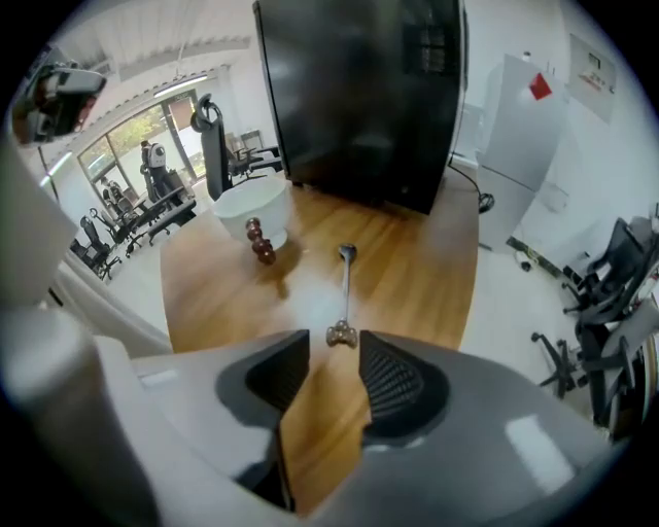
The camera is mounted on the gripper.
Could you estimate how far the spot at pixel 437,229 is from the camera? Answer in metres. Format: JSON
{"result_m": 0.231}
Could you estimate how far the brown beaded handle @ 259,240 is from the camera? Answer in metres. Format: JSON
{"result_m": 0.146}
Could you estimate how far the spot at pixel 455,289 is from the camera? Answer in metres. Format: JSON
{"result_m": 0.157}
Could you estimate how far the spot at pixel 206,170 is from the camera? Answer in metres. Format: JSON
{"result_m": 0.736}
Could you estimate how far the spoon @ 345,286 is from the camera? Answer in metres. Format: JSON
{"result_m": 0.177}
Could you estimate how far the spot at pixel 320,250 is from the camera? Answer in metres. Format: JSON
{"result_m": 0.220}
